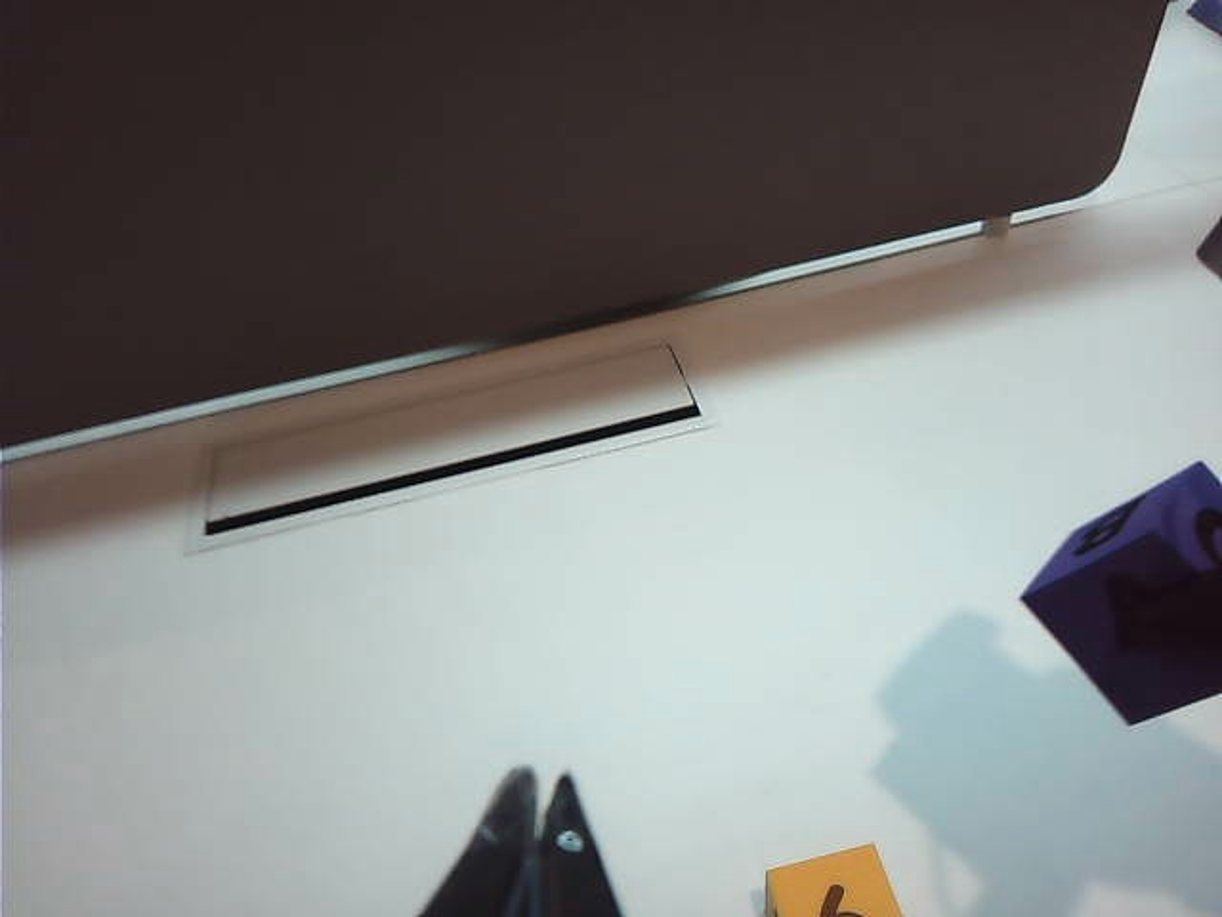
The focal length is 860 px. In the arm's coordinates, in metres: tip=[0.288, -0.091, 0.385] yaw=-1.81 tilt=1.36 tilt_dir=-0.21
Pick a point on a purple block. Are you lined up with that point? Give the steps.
Purple block: pixel (1127, 593)
Where the gripper would land if lowered straight down: below the image
Gap right in the image ~ 0.145 m
Gap up in the image ~ 0.131 m
Image right, in the arm's axes = (cos(yaw), sin(yaw)) = (cos(-1.81), sin(-1.81)) = (-0.237, -0.972)
Image up, in the arm's axes = (-sin(yaw), cos(yaw)) = (0.972, -0.237)
Move = gap right * image right + gap up * image up = 0.145 * (-0.237, -0.972) + 0.131 * (0.972, -0.237) = (0.093, -0.172) m
New position = tip + move = (0.288, -0.091) + (0.093, -0.172) = (0.381, -0.263) m
Length of the move = sqrt(0.093**2 + (-0.172)**2) = 0.196 m
Lined up (within 0.02 m)? 0.196 >= 0.02, so no
